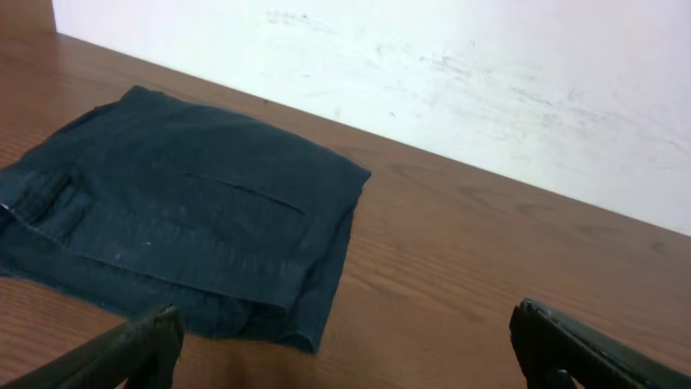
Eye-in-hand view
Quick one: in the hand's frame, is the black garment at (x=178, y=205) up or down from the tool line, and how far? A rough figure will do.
down: 5 cm
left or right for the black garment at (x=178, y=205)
left
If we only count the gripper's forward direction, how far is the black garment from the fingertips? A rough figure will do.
approximately 17 cm
